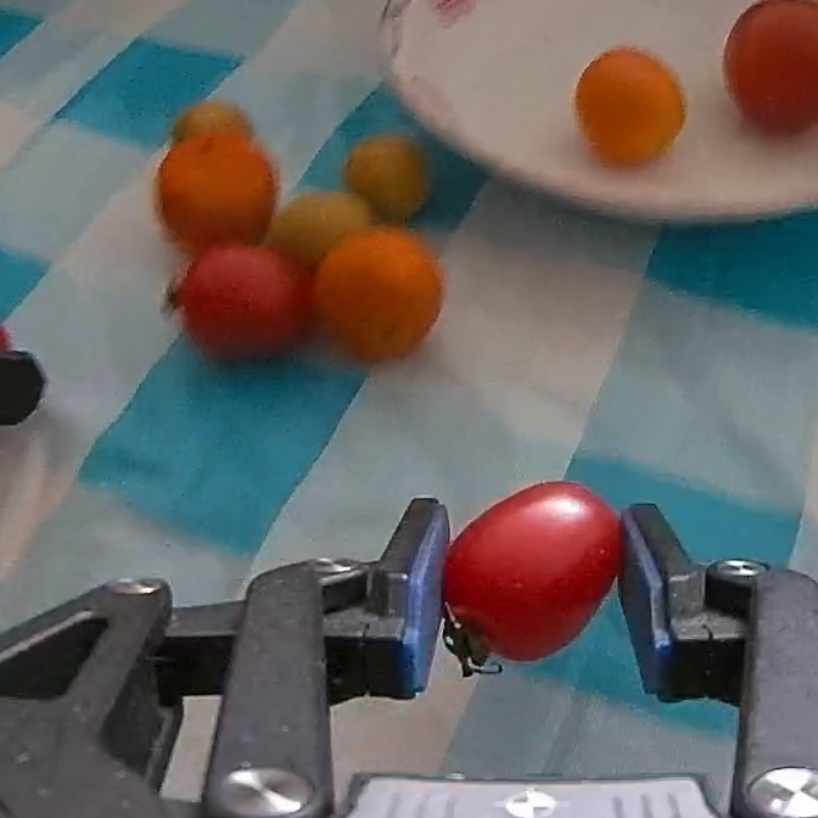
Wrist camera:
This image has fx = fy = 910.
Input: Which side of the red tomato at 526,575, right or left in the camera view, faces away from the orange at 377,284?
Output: right
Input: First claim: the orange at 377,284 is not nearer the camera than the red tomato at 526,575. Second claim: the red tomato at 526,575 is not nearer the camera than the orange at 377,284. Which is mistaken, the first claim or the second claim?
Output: the second claim
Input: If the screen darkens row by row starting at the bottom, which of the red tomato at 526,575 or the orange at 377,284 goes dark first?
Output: the red tomato
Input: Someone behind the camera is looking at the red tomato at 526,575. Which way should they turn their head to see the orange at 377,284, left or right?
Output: left
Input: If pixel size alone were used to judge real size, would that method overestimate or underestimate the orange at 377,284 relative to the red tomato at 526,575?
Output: underestimate
